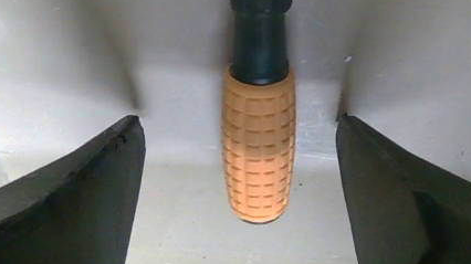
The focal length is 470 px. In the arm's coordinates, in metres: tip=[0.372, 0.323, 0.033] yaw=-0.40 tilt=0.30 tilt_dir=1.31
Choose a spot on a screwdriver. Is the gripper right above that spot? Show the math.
Screwdriver: at (259, 130)
Spot straight below the gripper: (244, 123)
Gap right in the picture ~ 0.005 m
Gap up in the picture ~ 0.009 m
Picture right, in the arm's axes = (cos(yaw), sin(yaw)) = (cos(-0.40), sin(-0.40)) = (0.921, -0.389)
Picture up, in the arm's axes = (-sin(yaw), cos(yaw)) = (0.389, 0.921)
Move = gap right * picture right + gap up * picture up = 0.005 * (0.921, -0.389) + 0.009 * (0.389, 0.921) = (0.008, 0.006) m
Goal = tip + move = (0.372, 0.323) + (0.008, 0.006) = (0.380, 0.329) m
Length of the move = sqrt(0.008**2 + 0.006**2) = 0.010 m
Lined up (within 0.02 m)? 0.010 < 0.02, so yes
